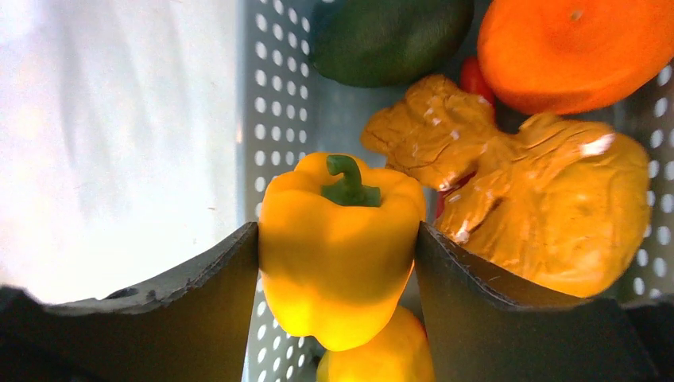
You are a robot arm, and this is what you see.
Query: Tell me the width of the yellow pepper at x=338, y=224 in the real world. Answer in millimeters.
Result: 64 mm.
